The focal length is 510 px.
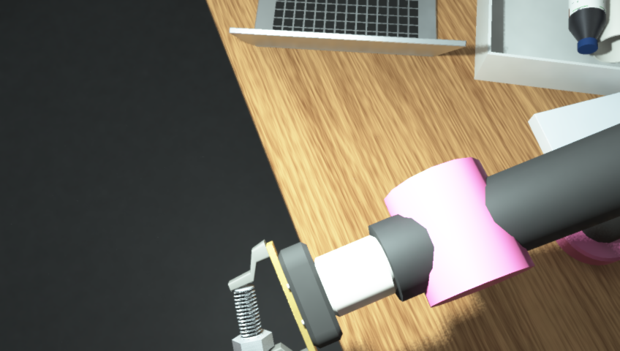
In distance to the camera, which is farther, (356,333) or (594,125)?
(594,125)

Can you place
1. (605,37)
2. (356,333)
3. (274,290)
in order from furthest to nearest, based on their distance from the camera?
(274,290) → (605,37) → (356,333)

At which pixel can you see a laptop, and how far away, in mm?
[349,22], 925 mm

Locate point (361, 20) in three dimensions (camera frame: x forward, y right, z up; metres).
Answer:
(0.926, 0.094, 0.282)

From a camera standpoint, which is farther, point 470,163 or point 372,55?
point 372,55

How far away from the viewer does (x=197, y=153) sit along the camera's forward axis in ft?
5.636

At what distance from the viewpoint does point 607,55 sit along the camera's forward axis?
899 millimetres

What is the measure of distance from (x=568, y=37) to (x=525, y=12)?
0.089 metres

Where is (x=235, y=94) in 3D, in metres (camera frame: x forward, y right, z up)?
(1.802, -0.266, 0.287)

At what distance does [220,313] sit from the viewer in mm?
1520

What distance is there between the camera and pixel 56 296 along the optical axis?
1.543 metres

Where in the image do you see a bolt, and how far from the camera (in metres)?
(250, 322), 0.444 metres

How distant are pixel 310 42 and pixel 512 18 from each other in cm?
40.7

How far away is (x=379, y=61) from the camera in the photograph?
0.908 meters

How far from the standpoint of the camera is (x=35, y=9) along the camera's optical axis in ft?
6.400

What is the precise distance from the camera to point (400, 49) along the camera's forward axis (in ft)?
2.675

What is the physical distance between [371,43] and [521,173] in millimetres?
375

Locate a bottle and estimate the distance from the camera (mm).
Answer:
[586, 23], 833 mm

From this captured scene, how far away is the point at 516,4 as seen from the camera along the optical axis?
37.37 inches

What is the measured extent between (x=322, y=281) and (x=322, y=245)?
0.351 metres
